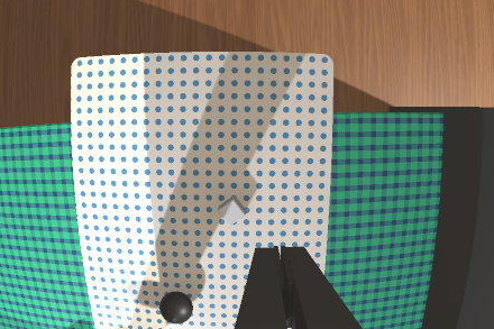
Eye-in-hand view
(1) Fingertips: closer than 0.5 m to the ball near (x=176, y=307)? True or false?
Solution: true
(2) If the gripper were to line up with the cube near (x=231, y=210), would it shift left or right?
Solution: left
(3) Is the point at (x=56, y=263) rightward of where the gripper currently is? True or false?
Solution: false
